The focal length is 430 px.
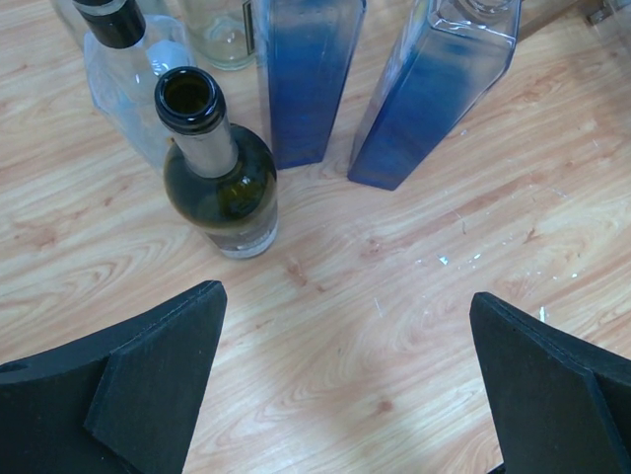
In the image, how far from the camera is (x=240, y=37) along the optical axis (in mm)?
438

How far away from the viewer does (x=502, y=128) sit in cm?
51.4

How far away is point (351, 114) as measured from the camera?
0.500 m

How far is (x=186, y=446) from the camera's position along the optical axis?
122 mm

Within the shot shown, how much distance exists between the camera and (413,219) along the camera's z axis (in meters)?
0.484

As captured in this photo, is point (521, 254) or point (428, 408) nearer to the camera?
point (428, 408)

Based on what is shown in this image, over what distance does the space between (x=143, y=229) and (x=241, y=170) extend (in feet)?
0.795

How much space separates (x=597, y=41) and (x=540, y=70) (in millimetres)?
104

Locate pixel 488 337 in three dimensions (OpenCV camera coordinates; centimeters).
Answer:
(5.2, 3.0, 12.4)

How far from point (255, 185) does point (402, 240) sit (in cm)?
24.7

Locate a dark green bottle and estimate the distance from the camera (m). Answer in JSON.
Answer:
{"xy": [219, 182], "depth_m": 0.256}

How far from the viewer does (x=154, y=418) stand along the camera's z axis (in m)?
0.102

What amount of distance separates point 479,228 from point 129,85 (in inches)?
15.17

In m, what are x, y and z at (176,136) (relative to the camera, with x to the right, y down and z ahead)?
(-0.061, -0.045, 0.195)

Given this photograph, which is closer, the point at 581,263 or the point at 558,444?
the point at 558,444

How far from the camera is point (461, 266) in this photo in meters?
0.479

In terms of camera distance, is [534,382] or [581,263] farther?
[581,263]

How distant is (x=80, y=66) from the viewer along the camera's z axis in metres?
0.483
